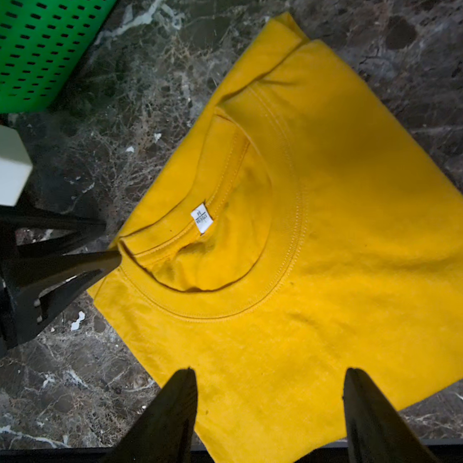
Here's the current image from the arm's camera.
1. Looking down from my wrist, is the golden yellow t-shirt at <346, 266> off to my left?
no
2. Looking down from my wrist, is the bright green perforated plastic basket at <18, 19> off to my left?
yes
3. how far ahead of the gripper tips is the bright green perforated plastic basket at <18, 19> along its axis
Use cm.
It's 13.5 centimeters.
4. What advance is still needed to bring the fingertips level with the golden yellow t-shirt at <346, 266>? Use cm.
Roughly 8.4 centimeters ahead of the tips.
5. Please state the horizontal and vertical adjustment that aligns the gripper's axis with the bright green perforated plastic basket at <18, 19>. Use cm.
Move the gripper 15.0 centimeters to the left and 11.2 centimeters up.
